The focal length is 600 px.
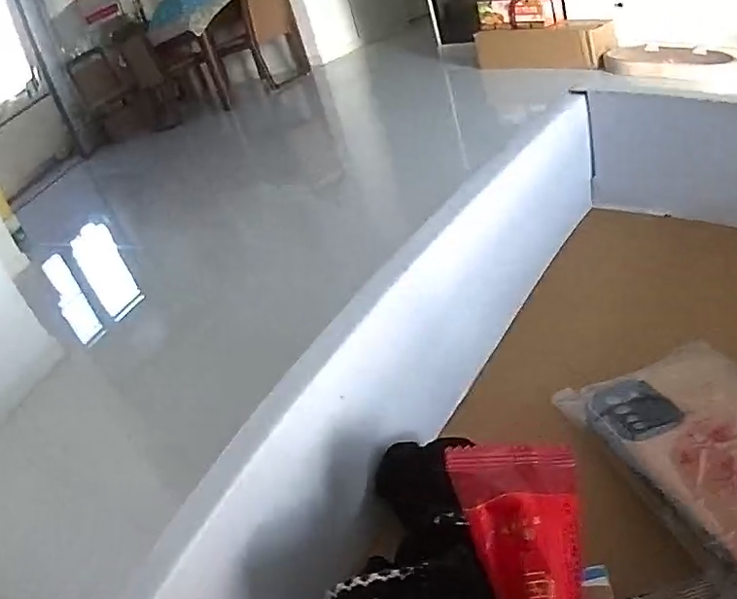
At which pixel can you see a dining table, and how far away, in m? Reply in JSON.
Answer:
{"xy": [196, 32], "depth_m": 3.722}

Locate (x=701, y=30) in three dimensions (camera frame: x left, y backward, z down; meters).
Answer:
(-1.434, -2.353, -1.376)

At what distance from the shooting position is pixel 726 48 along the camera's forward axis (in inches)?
90.97

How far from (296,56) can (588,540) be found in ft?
14.86

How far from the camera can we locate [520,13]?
269.7cm

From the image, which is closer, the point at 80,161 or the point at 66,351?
the point at 66,351

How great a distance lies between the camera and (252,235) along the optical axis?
7.017 feet

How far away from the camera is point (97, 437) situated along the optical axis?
1.50 metres

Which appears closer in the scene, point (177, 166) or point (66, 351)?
point (66, 351)

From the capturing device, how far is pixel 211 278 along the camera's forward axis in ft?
6.49

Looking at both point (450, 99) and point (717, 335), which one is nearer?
point (717, 335)

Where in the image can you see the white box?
(352, 319)

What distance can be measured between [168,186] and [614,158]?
3.01 meters

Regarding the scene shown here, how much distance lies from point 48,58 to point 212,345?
14.289ft

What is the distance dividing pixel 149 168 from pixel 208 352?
94.78 inches

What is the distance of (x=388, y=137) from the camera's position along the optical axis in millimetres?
2525

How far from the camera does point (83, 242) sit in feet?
9.54

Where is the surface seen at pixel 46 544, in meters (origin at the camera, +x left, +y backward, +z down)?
(0.815, -1.239, 0.520)

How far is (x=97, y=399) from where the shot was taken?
1648mm
